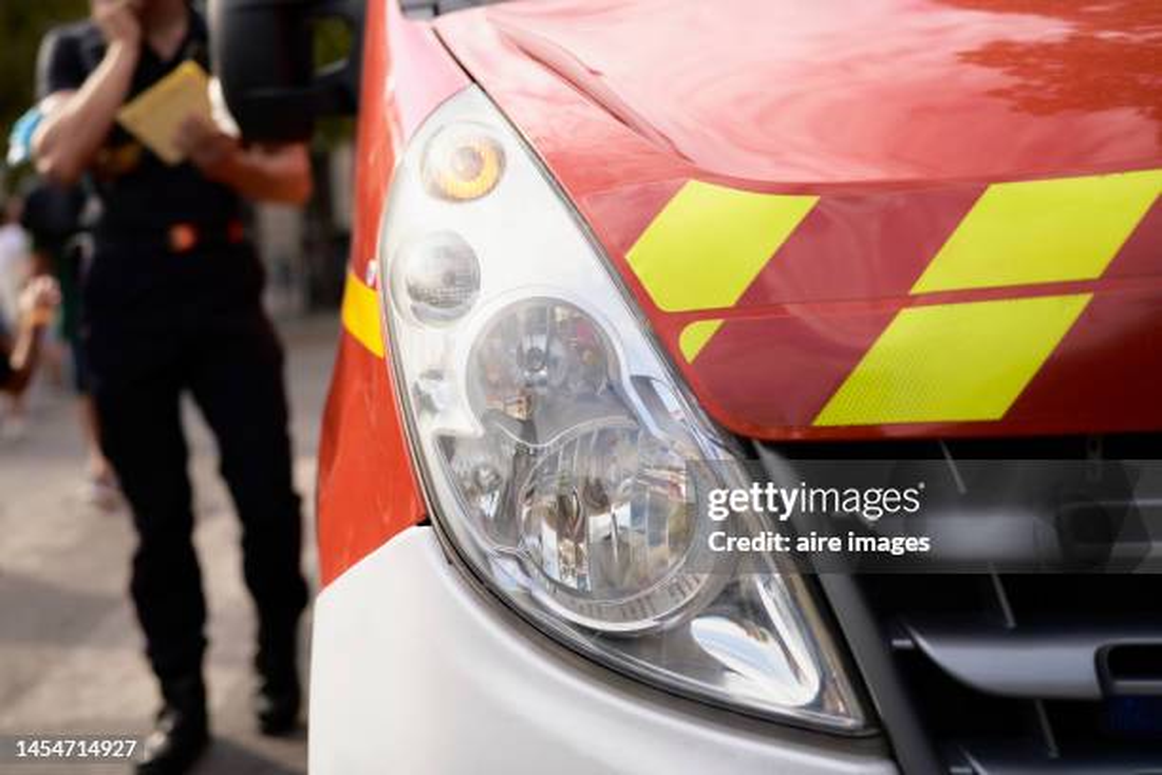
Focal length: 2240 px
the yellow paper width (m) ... 0.17
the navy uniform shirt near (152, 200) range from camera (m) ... 4.09
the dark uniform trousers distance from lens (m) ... 4.07
